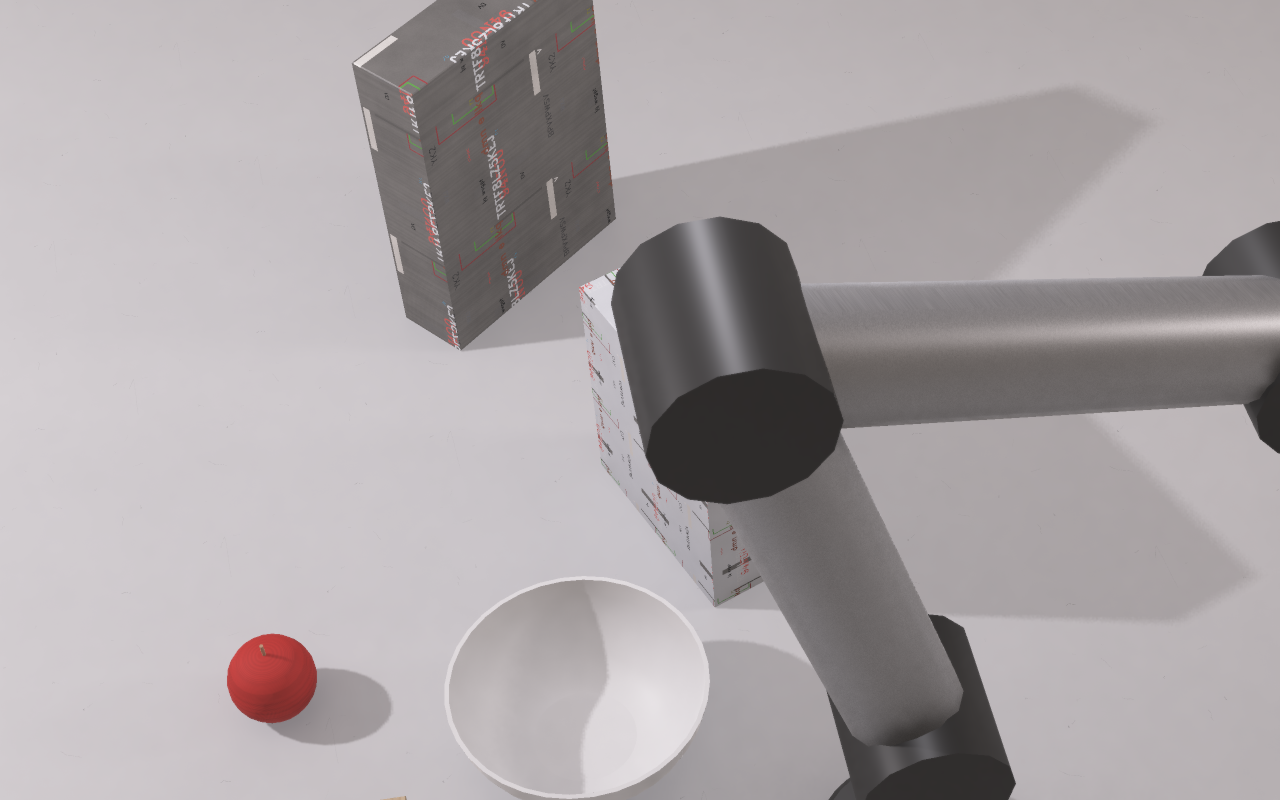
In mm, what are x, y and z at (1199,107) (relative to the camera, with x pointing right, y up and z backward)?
(470, 246, -1845)

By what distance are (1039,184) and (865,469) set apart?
1.101ft

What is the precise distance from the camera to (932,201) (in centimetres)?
179.2

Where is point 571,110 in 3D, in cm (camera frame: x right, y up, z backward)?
(-5.2, 22.2, -168.0)

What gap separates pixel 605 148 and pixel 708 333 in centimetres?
79.7

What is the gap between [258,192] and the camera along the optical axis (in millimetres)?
1855

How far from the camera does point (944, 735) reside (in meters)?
1.216

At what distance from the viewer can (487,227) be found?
1666 millimetres

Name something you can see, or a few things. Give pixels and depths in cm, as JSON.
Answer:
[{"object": "box", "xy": [486, 153], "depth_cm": 162.1}]

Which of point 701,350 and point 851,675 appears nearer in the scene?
point 701,350

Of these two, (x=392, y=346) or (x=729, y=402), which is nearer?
(x=729, y=402)

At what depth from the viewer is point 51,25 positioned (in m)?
2.027

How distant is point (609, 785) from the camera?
143.9 cm

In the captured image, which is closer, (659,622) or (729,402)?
(729,402)

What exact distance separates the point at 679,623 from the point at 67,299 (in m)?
0.636

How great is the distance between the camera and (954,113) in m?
1.861

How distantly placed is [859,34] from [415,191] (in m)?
0.519

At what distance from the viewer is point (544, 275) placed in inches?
69.24
